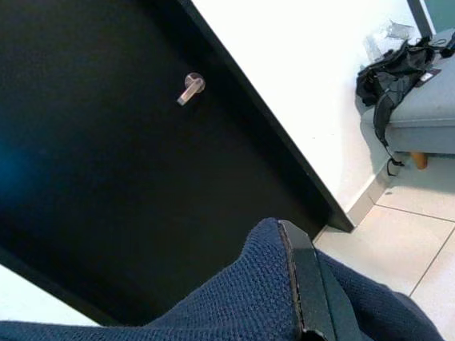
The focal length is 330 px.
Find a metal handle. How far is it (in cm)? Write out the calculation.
Location: (189, 88)
Edge pixels: (188, 100), (198, 73)
Size in the image = √((198 - 188)² + (100 - 73)²) = 29 px
Physical size ≈ 9.6 cm
Distance = focal length · physical size / size in the image = 330 · 9.6 / 29 = 109.2 cm
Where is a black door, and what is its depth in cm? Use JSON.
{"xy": [115, 144], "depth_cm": 96.3}
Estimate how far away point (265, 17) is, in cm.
104.0
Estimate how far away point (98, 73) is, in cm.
92.1
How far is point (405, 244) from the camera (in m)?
1.128
